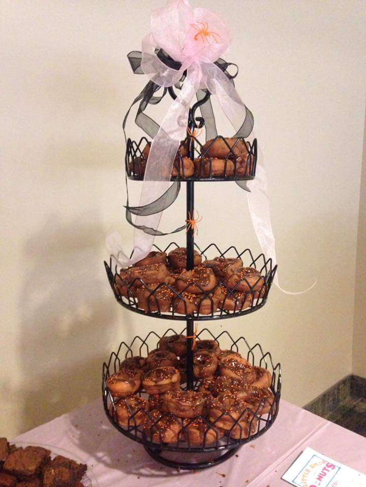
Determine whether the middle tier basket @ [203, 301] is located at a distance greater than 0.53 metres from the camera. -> Yes.
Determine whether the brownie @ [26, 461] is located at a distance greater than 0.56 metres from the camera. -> Yes.
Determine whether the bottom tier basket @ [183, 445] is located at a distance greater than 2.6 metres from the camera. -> No.
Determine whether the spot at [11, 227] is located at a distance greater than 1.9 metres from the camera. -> No.
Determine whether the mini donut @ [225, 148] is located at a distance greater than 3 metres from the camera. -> No.
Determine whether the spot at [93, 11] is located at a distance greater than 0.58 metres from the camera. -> Yes.
